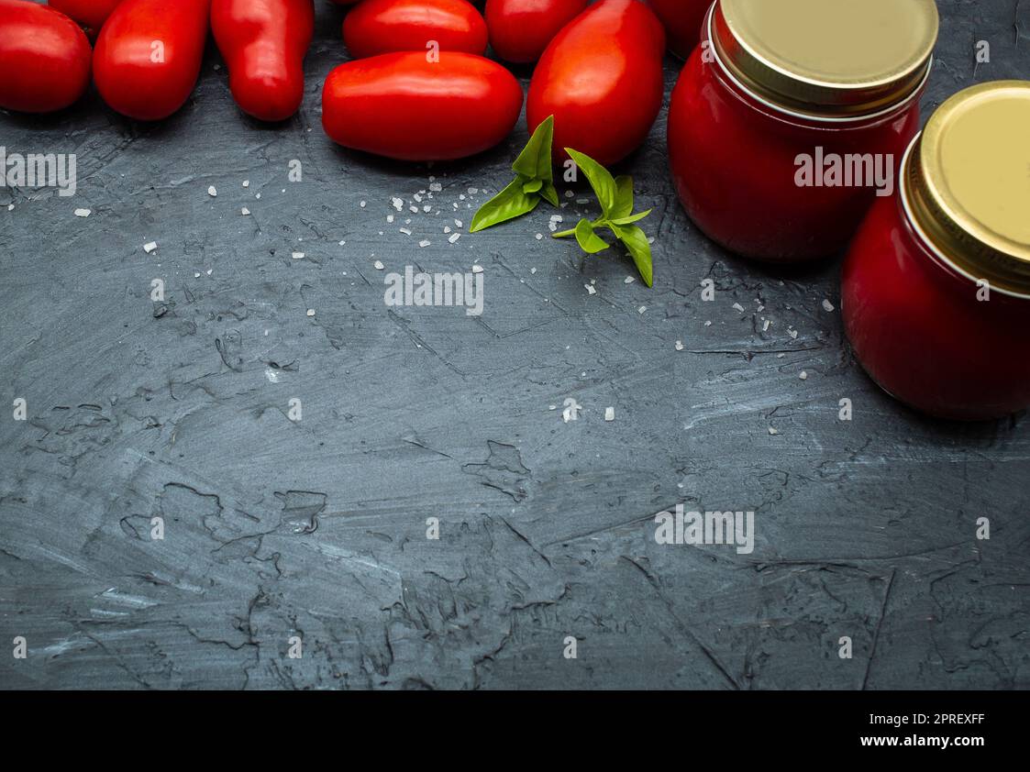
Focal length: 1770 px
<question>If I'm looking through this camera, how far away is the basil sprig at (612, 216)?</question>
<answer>around 61.6 centimeters</answer>
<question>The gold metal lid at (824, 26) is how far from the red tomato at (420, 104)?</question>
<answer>around 14.1 centimeters</answer>
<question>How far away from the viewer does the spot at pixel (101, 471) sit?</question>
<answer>around 57.9 centimeters</answer>
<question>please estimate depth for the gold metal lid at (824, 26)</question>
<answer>around 56.9 centimeters</answer>
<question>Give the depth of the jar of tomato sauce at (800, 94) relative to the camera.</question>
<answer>around 55.7 centimeters</answer>
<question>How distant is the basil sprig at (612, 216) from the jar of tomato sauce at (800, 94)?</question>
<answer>around 8.7 centimeters</answer>
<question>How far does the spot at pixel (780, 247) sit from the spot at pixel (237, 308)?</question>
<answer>around 18.8 centimeters</answer>
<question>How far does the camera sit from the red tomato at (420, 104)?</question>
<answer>around 62.0 centimeters</answer>
